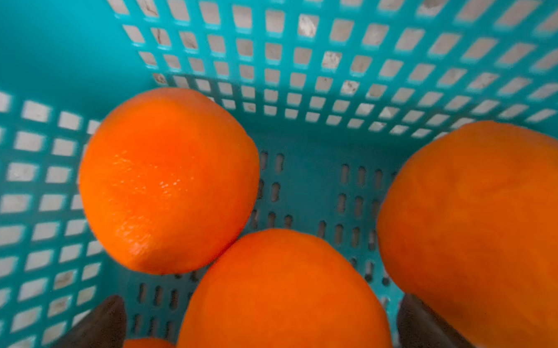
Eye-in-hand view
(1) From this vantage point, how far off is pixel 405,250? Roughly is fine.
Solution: Pixel 405,250 sits about 115 millimeters away.
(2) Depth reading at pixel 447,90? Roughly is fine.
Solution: Estimated at 112 millimeters.
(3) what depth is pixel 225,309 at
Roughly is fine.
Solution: The depth is 97 millimeters.
